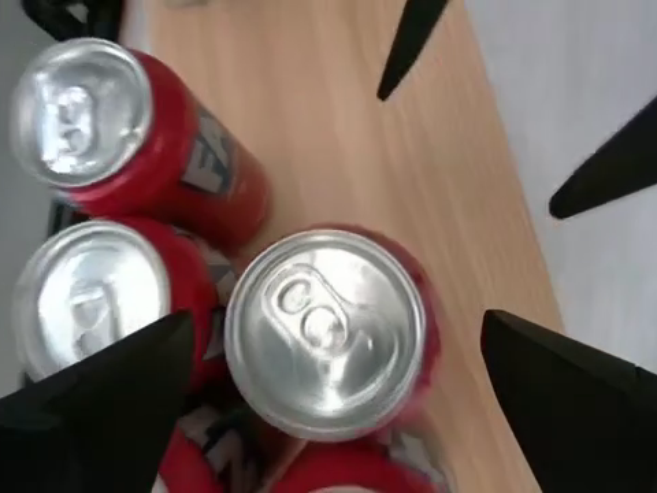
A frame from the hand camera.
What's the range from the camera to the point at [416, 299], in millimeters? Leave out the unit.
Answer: 116
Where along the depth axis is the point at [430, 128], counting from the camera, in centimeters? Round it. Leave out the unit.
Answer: 25
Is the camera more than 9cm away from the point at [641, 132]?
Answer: Yes.
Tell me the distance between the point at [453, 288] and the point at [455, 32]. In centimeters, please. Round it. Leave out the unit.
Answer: 15
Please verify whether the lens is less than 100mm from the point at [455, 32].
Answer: No.
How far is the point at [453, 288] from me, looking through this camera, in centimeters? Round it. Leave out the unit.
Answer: 23
